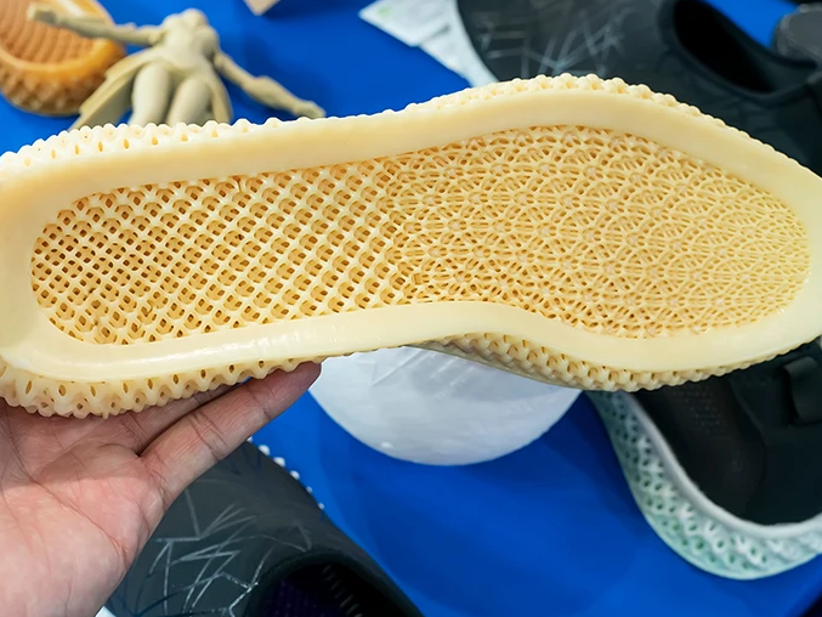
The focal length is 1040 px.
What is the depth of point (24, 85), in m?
0.571
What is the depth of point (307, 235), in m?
0.351
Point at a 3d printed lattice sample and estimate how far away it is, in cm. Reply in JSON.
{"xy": [402, 250], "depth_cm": 35.8}
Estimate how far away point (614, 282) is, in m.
0.373
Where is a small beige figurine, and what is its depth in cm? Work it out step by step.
Pixel: (169, 74)
Edge pixels: (30, 18), (322, 111)
Size in the image = sqrt((322 - 30)^2 + (111 - 18)^2) = 306 px
Actual size ≈ 15.8 cm
Distance from the camera = focal length * actual size / size in the image = 1040 * 15.8 / 306 = 53.7 cm
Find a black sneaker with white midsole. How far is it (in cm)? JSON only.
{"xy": [738, 464], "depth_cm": 43.8}
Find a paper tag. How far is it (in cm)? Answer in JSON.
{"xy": [419, 4], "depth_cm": 63.1}
